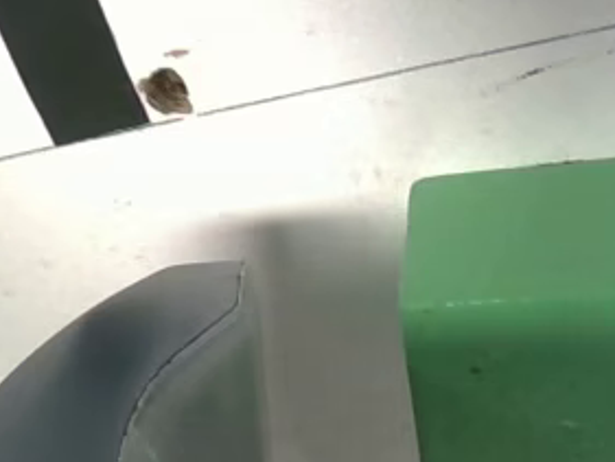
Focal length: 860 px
> the depth at the green cube near (554, 333)? Use a full sentence.
The photo places the green cube near (554, 333) at a depth of 11.2 centimetres.
> How far into the scene is the spot at (596, 104), counting from the camera? Use a full sentence.
Relative to the camera, the spot at (596, 104) sits at a depth of 14.3 centimetres.
> Length of the straight line joining the spot at (607, 301) and the green cube near (554, 333)? Use a full sentence.
The real-world distance between the spot at (607, 301) and the green cube near (554, 333) is approximately 0.8 centimetres.
> what's the real distance the spot at (134, 40) to the spot at (596, 104)
Use a full sentence.
The distance of the spot at (134, 40) from the spot at (596, 104) is about 7.6 centimetres.
> Can you tell if the spot at (279, 301) is closer to the camera than the spot at (589, 397)?
No
